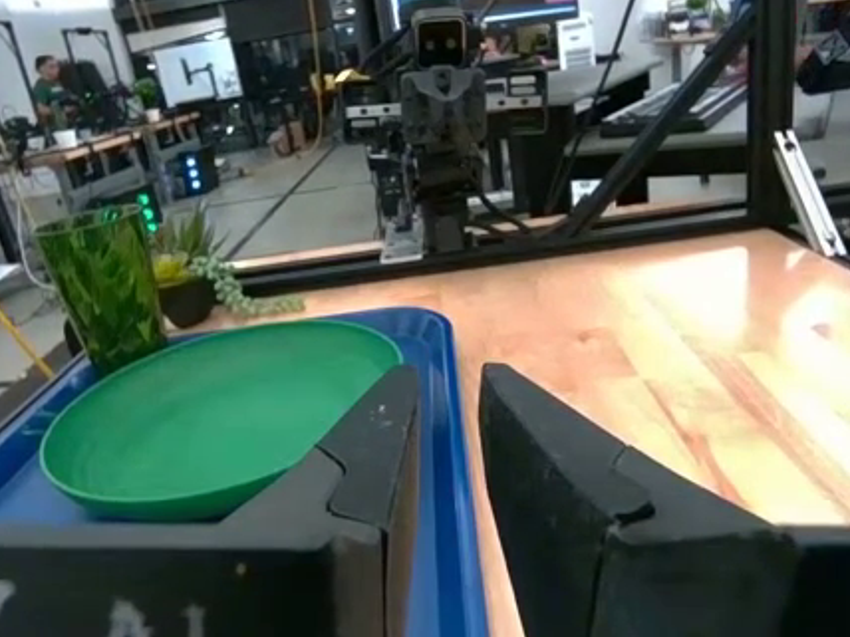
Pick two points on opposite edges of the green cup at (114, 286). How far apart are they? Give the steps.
True size: about 7.3 cm
Edges: (65, 302), (154, 275)
Apparent size = sqrt((154 - 65)^2 + (302 - 275)^2) = 93 px
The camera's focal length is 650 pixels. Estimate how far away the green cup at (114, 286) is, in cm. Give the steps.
Depth = focal length * true size / apparent size = 650 * 7.3 / 93 = 51.0 cm
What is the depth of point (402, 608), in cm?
7.7
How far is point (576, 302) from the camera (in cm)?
60.6
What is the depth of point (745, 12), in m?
0.643
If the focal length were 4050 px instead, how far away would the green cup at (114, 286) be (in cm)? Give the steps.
Depth = focal length * true size / apparent size = 4050 * 7.3 / 93 = 317.9 cm
